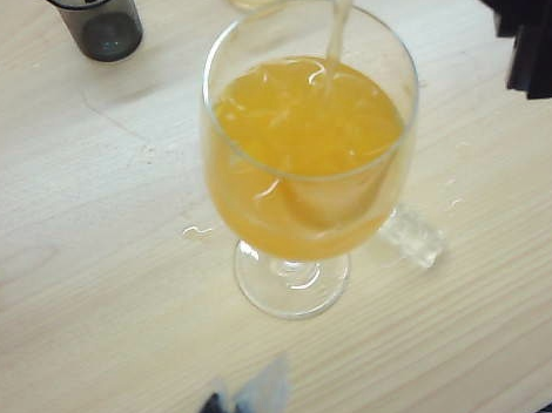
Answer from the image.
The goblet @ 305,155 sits 7.0 in from the camera.
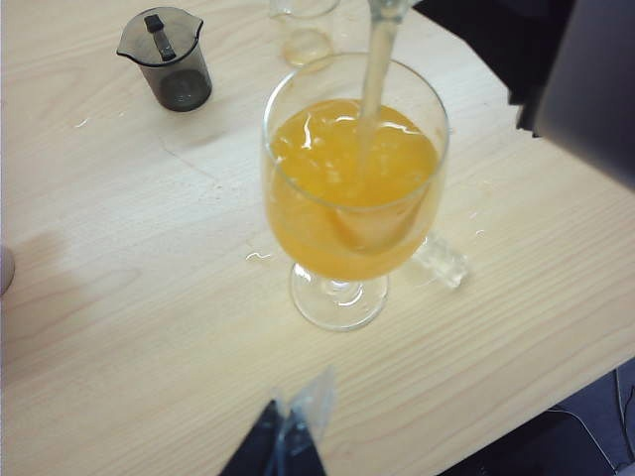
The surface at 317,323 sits 12.9 in from the camera.
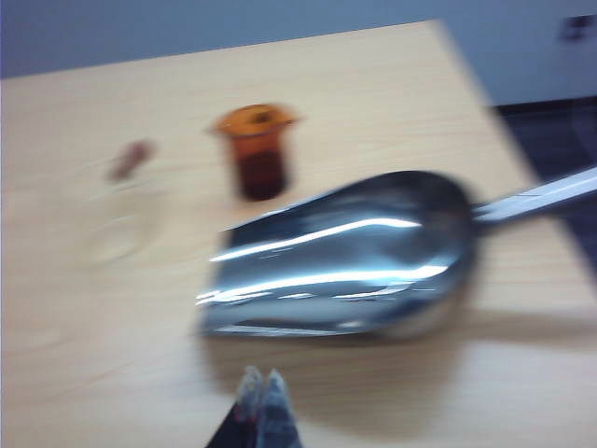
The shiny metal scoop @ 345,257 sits 9.9 in from the camera.
